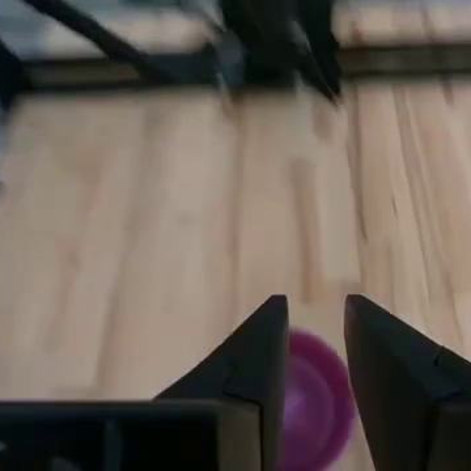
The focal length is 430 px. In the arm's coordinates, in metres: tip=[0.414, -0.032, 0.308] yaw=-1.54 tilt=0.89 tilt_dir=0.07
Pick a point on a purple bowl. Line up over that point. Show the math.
Purple bowl: pixel (318, 410)
Where the gripper would land: (312, 430)
Gap right in the image ≈ 0.006 m
Gap up in the image ≈ 0.017 m
Image right, in the arm's axes = (cos(yaw), sin(yaw)) = (cos(-1.54), sin(-1.54)) = (0.031, -1.000)
Image up, in the arm's axes = (-sin(yaw), cos(yaw)) = (1.000, 0.031)
Move = gap right × image right + gap up × image up = 0.006 × (0.031, -1.000) + 0.017 × (1.000, 0.031) = (0.017, -0.005) m
New position = tip + move = (0.414, -0.032) + (0.017, -0.005) = (0.431, -0.037) m
Distance to move = √(0.017² + (-0.005)²) = 0.018 m
Lined up before the move (within 0.02 m)? 0.018 < 0.02, so yes
